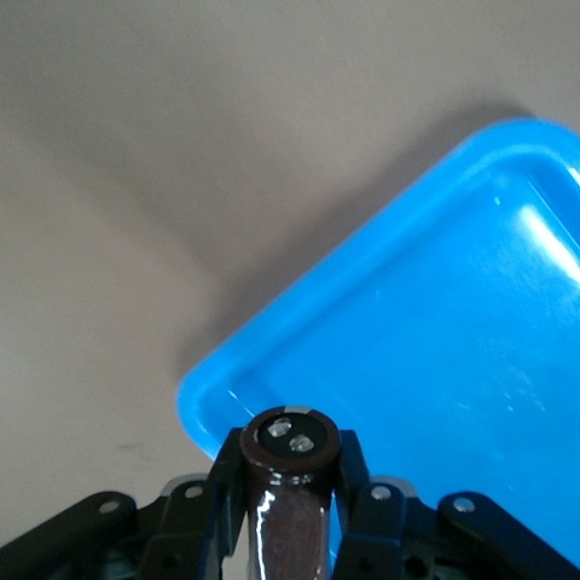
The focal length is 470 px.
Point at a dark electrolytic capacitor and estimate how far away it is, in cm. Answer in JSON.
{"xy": [290, 444], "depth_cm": 13.5}
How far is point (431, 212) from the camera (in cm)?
21.7
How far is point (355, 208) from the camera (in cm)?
24.9
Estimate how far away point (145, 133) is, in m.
0.254
